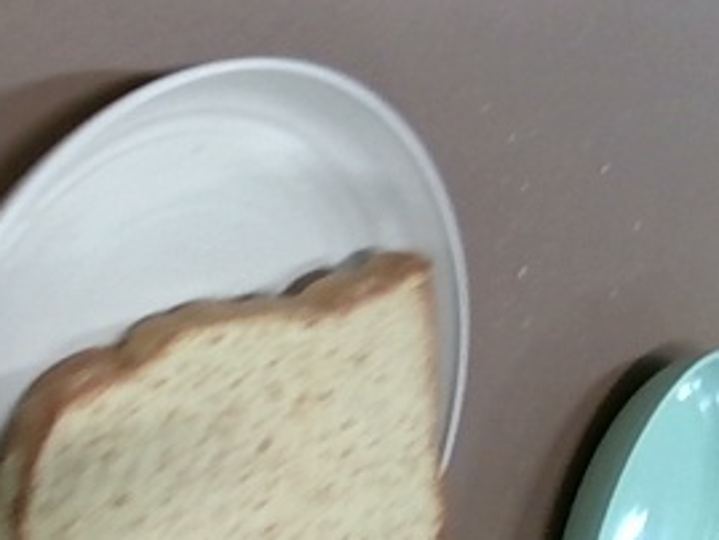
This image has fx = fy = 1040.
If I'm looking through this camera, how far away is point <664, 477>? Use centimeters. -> roughly 56.0 cm
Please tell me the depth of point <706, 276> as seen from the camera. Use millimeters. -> roughly 572 mm
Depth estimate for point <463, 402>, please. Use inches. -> roughly 16.2 in
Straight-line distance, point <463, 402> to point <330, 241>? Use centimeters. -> roughly 12.0 cm
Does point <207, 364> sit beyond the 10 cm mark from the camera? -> yes
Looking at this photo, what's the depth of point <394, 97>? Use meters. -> roughly 0.342 m
